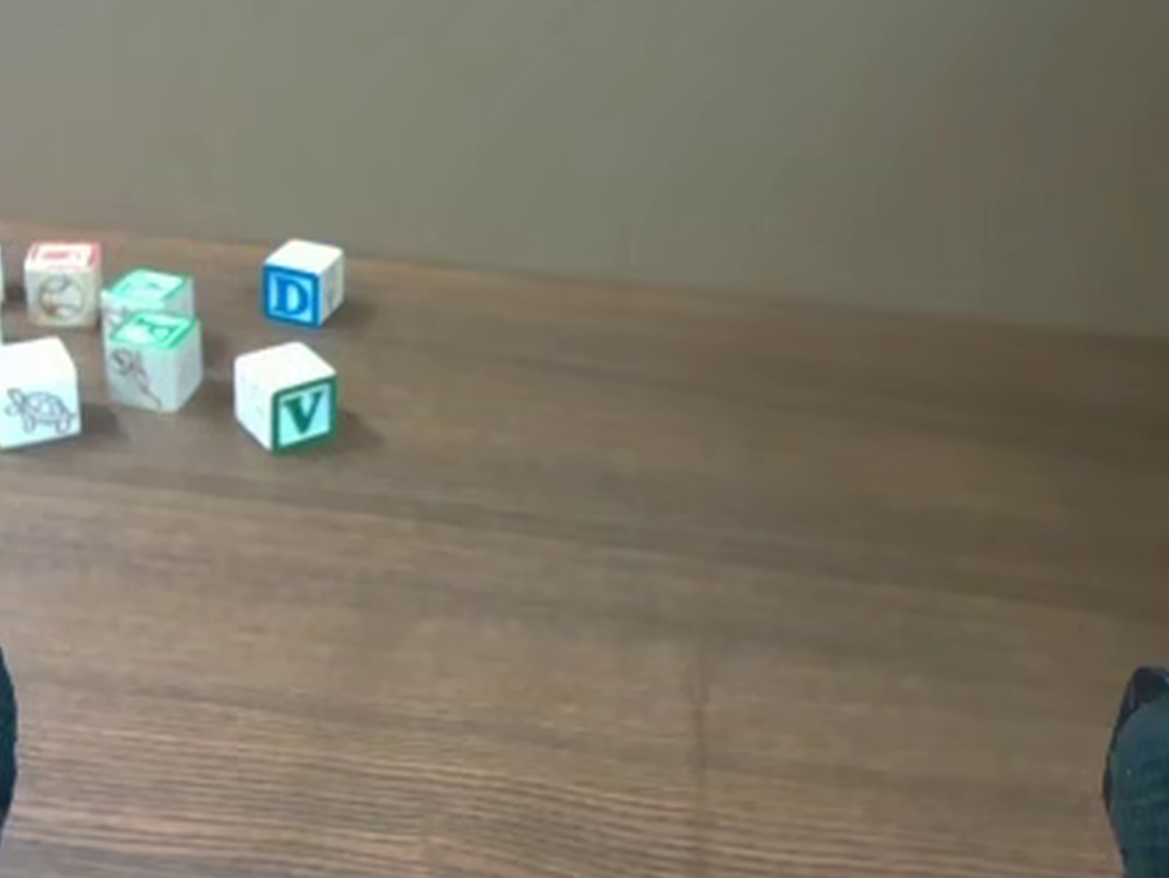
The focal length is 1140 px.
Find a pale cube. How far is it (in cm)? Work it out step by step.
Location: (33, 411)
Endpoints: (25, 345), (36, 442)
Size in pixels = √((36 − 25)² + (442 − 345)²) = 98 px
Actual size ≈ 3.7 cm
Distance = focal length × actual size ÷ size in pixels = 1140 × 3.7 ÷ 98 = 43.0 cm
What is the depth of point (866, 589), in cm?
41.2
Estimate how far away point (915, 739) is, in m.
0.347
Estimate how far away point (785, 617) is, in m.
0.392
